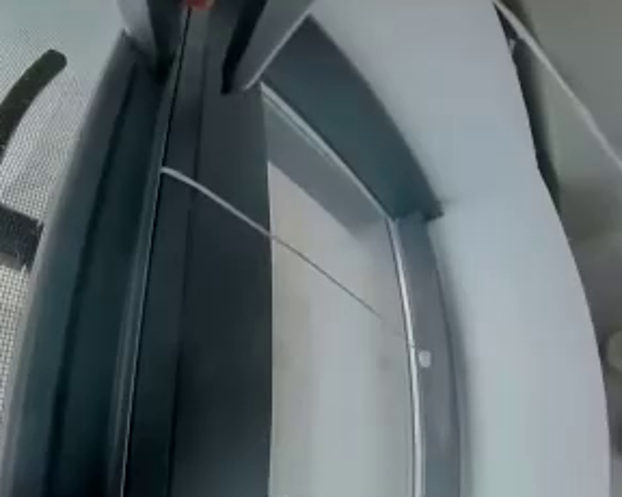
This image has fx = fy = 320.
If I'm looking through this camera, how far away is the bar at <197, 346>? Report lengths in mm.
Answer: 130 mm.
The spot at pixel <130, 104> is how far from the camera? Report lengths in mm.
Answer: 154 mm.
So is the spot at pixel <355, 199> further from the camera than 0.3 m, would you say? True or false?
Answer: True.
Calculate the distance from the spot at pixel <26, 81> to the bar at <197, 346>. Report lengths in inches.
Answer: 6.7 in.
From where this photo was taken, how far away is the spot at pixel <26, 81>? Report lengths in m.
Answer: 0.132 m.
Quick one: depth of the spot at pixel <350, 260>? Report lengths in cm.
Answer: 62.6 cm.
